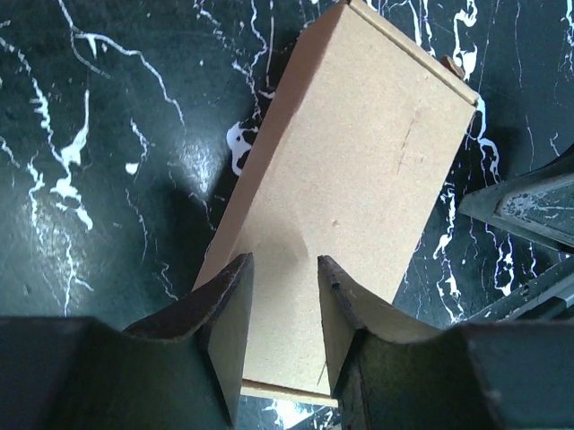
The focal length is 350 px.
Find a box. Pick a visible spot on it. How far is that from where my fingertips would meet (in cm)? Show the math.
Where the fingertips would meet: at (283, 263), depth ≈ 14.9 cm
Box: at (368, 120), depth ≈ 16.2 cm
Ahead = object depth − fingertip depth = 16.2 − 14.9 = 1.3 cm
Right of the fingertips ≈ 3.9 cm
Down from the fingertips ≈ -6.5 cm
Total distance = √(ahead² + right² + down²) = √(1.3² + 3.9² + (-6.5)²) = 7.7 cm
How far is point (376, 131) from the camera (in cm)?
16.4
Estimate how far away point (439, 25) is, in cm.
22.9
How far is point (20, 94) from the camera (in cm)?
15.0
